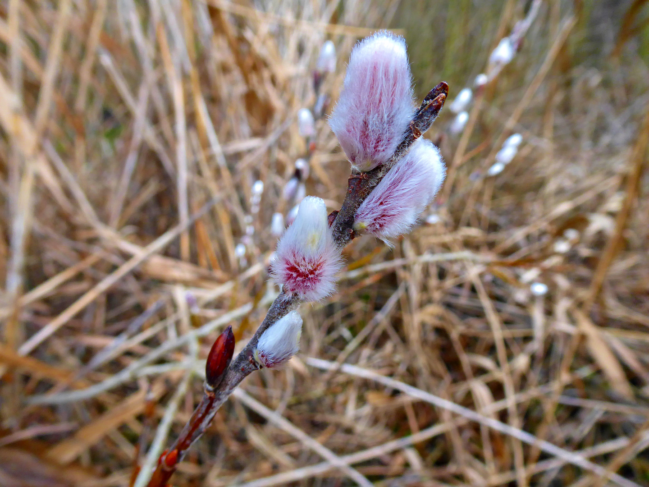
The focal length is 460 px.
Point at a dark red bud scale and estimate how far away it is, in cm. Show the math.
Location: (219, 357)
Edges: (209, 386), (230, 326)
Span in pixels = √((230 − 209)² + (386 − 326)²) = 64 px
Physical span ≈ 1.0 cm
Depth = focal length × physical span ÷ span in pixels = 460 × 1.0 ÷ 64 = 7.2 cm
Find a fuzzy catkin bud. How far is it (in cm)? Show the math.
Location: (374, 101)
Edges: (361, 170), (386, 32)
Span in pixels = √((386 − 361)² + (170 − 32)²) = 140 px
Physical span ≈ 2.0 cm
Depth = focal length × physical span ÷ span in pixels = 460 × 2.0 ÷ 140 = 6.6 cm
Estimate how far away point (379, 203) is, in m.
0.067
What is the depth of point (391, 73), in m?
0.065
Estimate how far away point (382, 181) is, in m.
0.068
